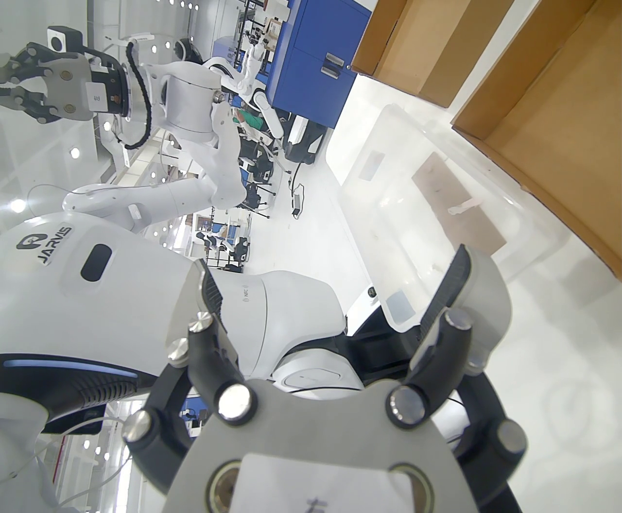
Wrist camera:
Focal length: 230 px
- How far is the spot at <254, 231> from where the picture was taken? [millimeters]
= 4272
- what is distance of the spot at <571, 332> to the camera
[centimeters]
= 21.6
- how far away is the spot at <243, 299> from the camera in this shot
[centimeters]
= 45.4
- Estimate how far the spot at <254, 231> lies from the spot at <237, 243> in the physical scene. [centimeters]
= 41.1
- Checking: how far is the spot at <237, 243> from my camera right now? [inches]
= 157.8
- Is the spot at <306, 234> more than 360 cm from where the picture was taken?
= Nope.
